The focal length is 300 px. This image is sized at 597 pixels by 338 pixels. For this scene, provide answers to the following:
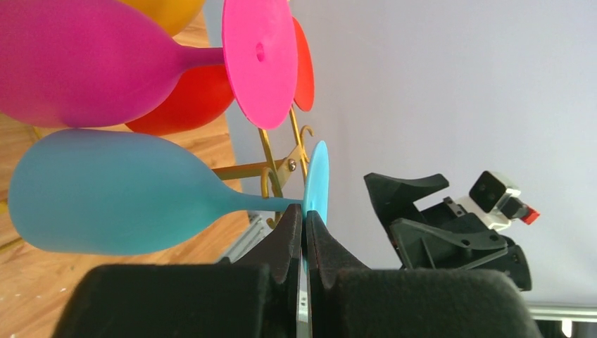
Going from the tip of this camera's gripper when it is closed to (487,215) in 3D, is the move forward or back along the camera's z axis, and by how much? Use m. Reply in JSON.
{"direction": "forward", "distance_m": 0.210}

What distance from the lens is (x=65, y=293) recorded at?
14.54 inches

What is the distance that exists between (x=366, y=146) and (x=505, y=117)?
1.018 feet

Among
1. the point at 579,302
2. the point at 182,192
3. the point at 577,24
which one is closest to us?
the point at 182,192

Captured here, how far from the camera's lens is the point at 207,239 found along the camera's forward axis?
0.652 m

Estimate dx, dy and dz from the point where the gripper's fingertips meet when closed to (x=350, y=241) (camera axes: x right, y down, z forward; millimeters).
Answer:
(131, 175, 706)

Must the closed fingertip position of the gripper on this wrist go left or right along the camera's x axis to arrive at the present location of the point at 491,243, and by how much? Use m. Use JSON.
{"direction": "right", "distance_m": 0.190}

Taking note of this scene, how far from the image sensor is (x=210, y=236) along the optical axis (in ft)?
2.178

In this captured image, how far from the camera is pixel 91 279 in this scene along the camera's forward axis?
0.109 ft

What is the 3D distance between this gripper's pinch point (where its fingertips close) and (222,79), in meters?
0.179

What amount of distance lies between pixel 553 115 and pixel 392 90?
0.338 meters

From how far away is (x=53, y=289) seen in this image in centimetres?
35.7

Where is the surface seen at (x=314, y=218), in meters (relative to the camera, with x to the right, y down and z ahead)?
(0.004, 0.018, 0.120)

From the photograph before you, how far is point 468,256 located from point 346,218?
53.6cm

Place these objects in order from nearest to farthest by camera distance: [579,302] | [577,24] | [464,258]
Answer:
[464,258], [577,24], [579,302]

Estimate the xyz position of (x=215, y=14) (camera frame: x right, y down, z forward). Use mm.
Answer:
(-229, -407, 778)

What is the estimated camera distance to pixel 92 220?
13.3cm

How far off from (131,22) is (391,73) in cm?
64.1

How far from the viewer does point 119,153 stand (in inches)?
5.64

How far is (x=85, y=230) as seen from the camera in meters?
0.134

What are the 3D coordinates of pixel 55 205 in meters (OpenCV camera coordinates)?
(-0.108, 0.015, 0.130)

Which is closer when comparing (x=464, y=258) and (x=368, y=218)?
(x=464, y=258)

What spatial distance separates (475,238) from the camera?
0.310m

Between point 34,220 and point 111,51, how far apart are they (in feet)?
0.291

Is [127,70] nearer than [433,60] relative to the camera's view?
Yes

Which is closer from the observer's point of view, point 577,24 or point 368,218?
point 577,24

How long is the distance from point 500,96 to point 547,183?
0.224 metres
